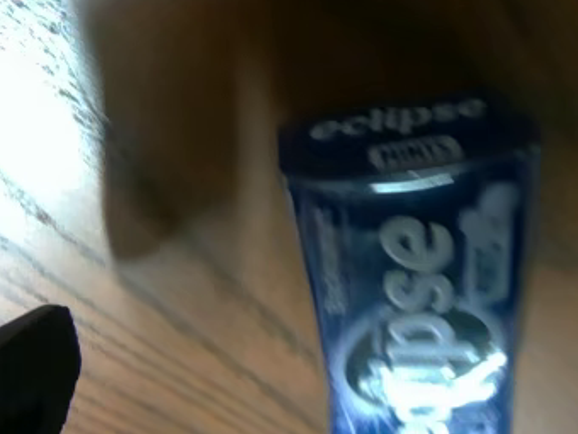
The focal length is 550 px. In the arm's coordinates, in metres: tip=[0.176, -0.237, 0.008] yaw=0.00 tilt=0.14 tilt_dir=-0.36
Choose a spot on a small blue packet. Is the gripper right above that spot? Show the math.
Small blue packet: at (412, 174)
Going straight down, the gripper lands at: (321, 337)
Error right in the image ≈ 0.012 m
Error up in the image ≈ 0.035 m
Image right, in the arm's axes = (cos(yaw), sin(yaw)) = (cos(0.00), sin(0.00)) = (1.000, 0.000)
Image up, in the arm's axes = (-sin(yaw), cos(yaw)) = (0.000, 1.000)
Move = error right × image right + error up × image up = 0.012 × (1.000, 0.000) + 0.035 × (0.000, 1.000) = (0.012, 0.035) m
New position = tip + move = (0.176, -0.237) + (0.012, 0.035) = (0.188, -0.202) m
Distance to move = √(0.012² + 0.035²) = 0.037 m
Lined up (within 0.02 m)? 0.037 ≥ 0.02, so no
